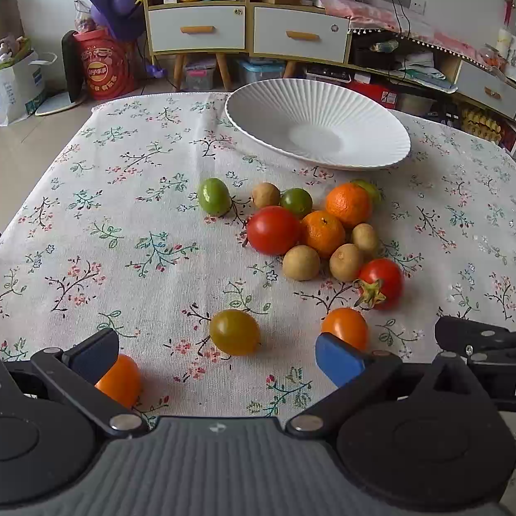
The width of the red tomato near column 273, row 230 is 0.037 m.
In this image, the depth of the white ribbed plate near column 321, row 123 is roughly 0.338 m.
